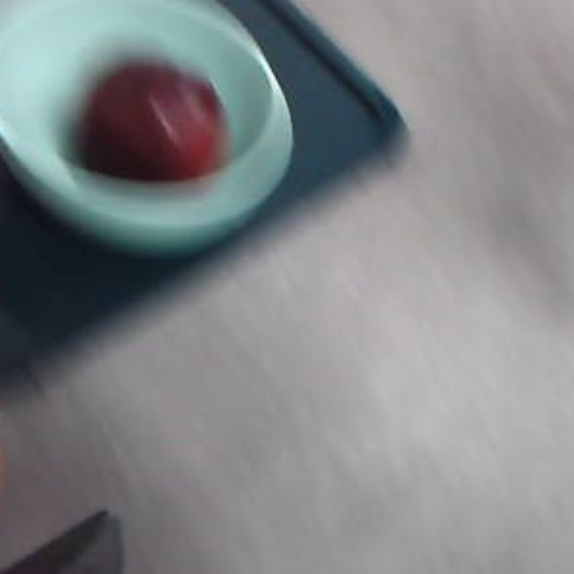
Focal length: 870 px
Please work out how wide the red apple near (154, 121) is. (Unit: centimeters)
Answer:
Around 5.6 cm, I'd say.
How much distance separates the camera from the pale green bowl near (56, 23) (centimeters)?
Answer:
It's 38.0 cm away.
